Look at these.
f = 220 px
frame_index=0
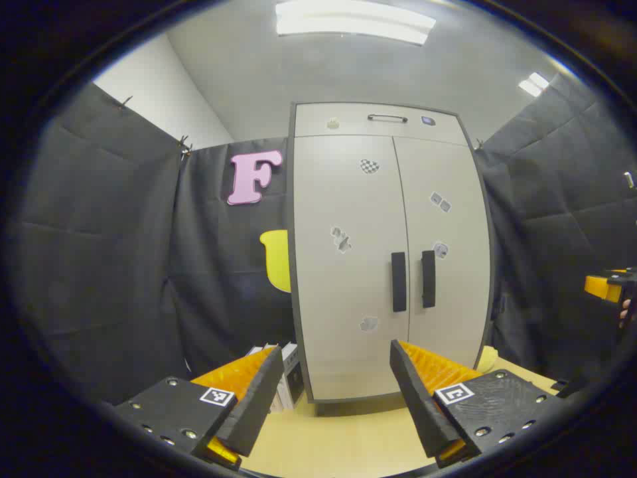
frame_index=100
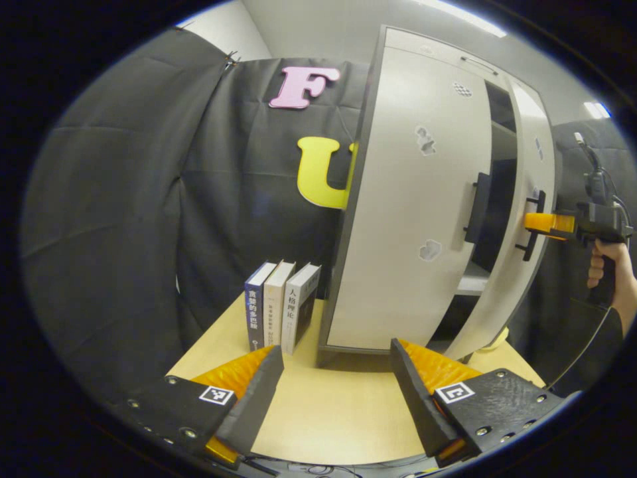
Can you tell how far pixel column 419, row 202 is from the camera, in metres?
0.366
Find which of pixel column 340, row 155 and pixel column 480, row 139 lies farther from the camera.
pixel column 340, row 155
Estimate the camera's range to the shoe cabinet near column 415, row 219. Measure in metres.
0.375
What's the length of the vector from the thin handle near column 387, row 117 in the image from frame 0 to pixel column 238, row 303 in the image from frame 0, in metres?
1.106
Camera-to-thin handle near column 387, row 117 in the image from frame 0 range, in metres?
0.523
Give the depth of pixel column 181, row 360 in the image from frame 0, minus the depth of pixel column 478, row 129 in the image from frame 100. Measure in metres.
0.471
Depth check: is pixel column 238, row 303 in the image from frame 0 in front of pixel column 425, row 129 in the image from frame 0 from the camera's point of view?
No.
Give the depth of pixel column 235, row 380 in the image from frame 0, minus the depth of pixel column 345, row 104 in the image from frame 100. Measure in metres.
-0.735
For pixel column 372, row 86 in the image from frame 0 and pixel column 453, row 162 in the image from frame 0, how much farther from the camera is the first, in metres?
1.120
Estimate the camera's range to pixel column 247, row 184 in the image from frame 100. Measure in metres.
0.898
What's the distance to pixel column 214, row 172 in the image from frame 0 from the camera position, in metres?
1.093
